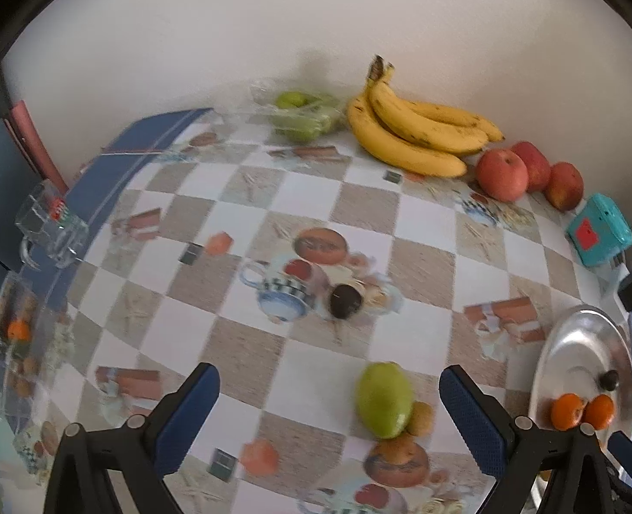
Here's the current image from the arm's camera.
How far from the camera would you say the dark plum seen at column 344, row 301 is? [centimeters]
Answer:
Depth: 20.1 centimeters.
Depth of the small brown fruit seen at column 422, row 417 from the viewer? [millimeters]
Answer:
The small brown fruit seen at column 422, row 417 sits about 147 millimeters away.
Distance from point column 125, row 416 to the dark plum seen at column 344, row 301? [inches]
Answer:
approx 9.0 inches
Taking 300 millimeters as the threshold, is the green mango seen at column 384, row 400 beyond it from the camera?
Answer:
no
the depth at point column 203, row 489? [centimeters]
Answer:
Close to 13.3 centimeters.
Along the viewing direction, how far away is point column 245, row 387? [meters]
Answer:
Depth: 0.183 meters.
